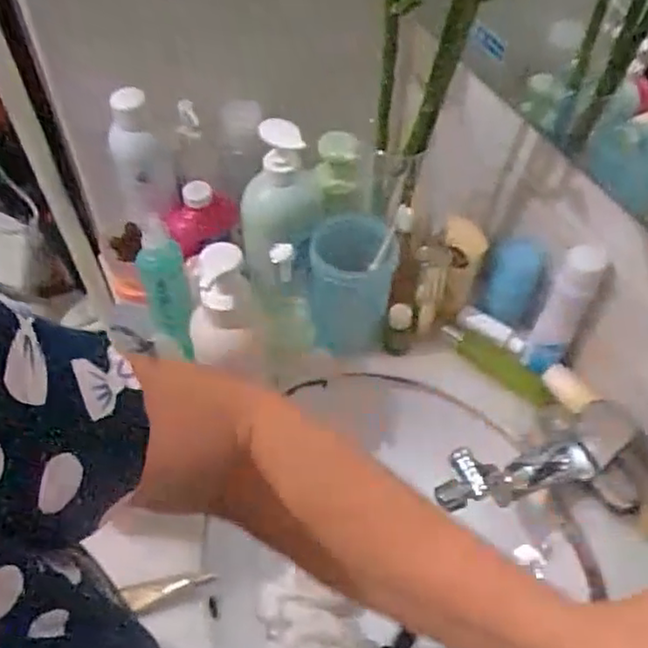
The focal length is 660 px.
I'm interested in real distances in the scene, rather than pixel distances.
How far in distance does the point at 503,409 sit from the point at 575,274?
0.564 feet

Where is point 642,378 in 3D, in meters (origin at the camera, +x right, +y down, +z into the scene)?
(0.284, 0.049, 0.589)

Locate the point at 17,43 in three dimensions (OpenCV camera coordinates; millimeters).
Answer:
(-378, -346, 814)

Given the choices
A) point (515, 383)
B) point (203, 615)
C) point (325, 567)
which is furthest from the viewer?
point (515, 383)

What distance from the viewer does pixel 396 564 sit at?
1.127 ft

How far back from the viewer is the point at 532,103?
815 millimetres

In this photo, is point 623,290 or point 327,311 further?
point 327,311

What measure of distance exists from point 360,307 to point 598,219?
252 millimetres

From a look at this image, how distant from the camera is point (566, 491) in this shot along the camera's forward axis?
641 millimetres

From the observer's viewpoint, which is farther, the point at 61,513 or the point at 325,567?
the point at 325,567

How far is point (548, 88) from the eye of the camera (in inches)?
30.64

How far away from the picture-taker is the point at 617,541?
603 millimetres

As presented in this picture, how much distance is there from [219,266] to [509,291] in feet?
1.04

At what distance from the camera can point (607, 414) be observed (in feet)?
2.01

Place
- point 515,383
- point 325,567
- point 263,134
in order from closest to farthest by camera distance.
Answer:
point 325,567
point 263,134
point 515,383

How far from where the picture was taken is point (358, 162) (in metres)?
0.70

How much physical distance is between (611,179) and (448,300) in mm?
306

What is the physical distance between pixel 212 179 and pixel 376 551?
49.6 centimetres

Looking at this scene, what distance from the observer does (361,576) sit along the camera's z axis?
1.155ft

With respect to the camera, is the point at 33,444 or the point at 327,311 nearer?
the point at 33,444

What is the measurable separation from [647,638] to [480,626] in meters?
0.08

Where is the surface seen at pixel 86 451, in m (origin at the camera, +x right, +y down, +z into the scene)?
(-0.093, 0.050, 0.259)

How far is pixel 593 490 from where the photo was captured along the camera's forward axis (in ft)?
2.07
